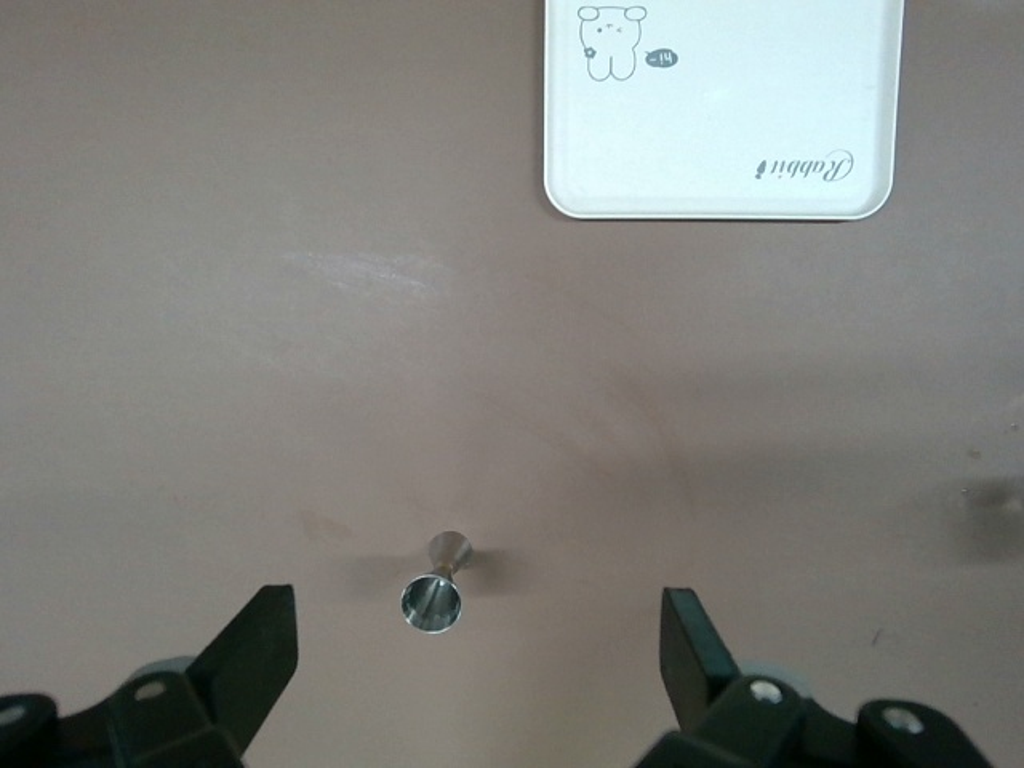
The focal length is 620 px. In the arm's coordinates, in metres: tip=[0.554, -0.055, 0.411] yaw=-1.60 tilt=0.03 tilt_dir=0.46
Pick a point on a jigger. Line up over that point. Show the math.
Jigger: pixel (432, 604)
Going straight down, the gripper lands at: (512, 429)
Error right in the picture: about -0.063 m
Error up in the picture: about -0.126 m
Picture right, in the arm's axes = (cos(yaw), sin(yaw)) = (cos(-1.60), sin(-1.60)) = (-0.029, -1.000)
Picture up, in the arm's axes = (-sin(yaw), cos(yaw)) = (1.000, -0.029)
Move = error right * picture right + error up * picture up = -0.063 * (-0.029, -1.000) + (-0.126) * (1.000, -0.029) = (-0.124, 0.067) m
New position = tip + move = (0.554, -0.055) + (-0.124, 0.067) = (0.430, 0.012) m
Distance to move = sqrt((-0.124)^2 + 0.067^2) = 0.141 m
Lined up before moving (within 0.02 m)? 0.141 >= 0.02, so no
